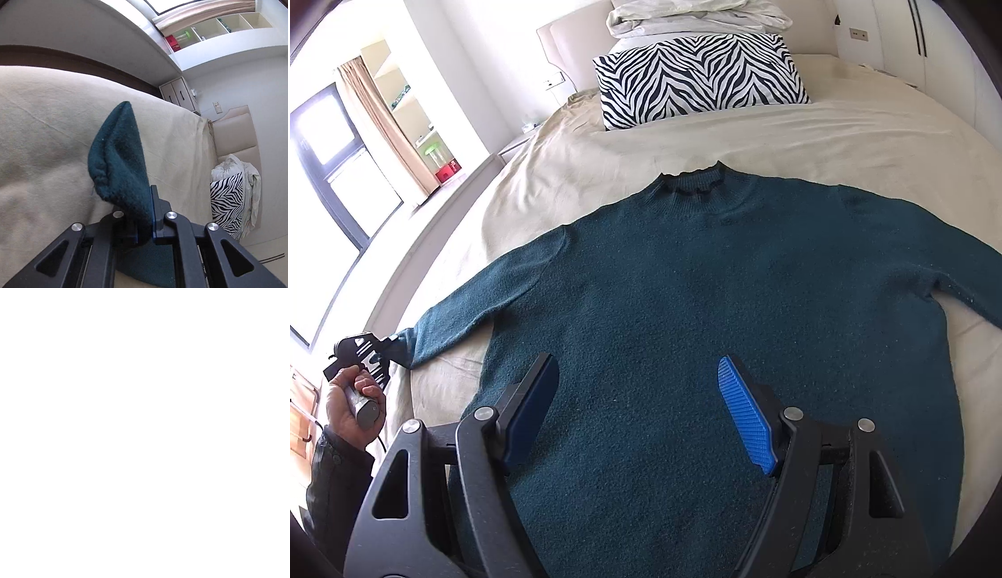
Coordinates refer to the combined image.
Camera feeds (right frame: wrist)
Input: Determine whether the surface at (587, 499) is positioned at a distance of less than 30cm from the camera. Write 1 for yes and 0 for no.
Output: 1
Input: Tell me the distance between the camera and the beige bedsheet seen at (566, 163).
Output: 62.0cm.
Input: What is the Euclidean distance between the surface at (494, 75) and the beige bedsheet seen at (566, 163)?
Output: 188.6cm.
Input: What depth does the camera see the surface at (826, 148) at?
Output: 34.3cm.
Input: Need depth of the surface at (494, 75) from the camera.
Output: 147.2cm.
